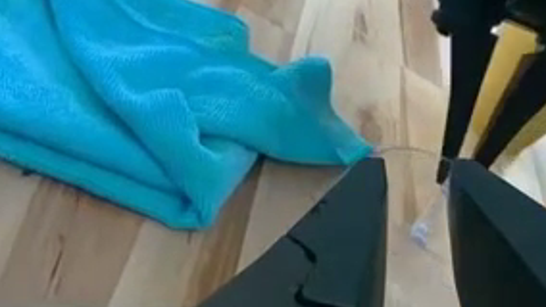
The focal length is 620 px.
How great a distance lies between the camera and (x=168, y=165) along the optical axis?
10.89 inches

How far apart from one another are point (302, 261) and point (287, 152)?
259 millimetres

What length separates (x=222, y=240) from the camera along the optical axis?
286 mm

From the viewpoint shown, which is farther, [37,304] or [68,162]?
[68,162]

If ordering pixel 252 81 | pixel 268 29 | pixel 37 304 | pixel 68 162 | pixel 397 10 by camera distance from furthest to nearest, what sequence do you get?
1. pixel 397 10
2. pixel 268 29
3. pixel 252 81
4. pixel 68 162
5. pixel 37 304

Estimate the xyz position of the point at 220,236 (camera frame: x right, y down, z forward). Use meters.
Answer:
(-0.022, 0.036, 0.287)

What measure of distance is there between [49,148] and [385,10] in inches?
13.64

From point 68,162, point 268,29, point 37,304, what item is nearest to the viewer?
point 37,304

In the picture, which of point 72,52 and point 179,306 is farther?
point 72,52

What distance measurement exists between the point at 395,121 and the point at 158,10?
0.17m

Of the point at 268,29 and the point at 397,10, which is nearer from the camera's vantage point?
the point at 268,29

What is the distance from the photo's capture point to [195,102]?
300 millimetres

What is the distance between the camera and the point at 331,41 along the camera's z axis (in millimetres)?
451

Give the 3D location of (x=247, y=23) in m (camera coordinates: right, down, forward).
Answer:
(-0.016, -0.085, 0.409)

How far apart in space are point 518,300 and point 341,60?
0.38 metres

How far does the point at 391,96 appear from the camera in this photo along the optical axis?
43.9cm

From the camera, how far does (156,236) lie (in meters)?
0.27

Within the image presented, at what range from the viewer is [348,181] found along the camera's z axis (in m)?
0.10

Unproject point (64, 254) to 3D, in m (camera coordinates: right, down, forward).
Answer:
(-0.075, 0.036, 0.248)

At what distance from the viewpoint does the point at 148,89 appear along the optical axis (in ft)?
0.97

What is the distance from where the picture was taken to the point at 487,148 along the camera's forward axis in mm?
289

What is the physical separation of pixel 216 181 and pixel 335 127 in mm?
105

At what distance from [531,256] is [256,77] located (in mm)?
276
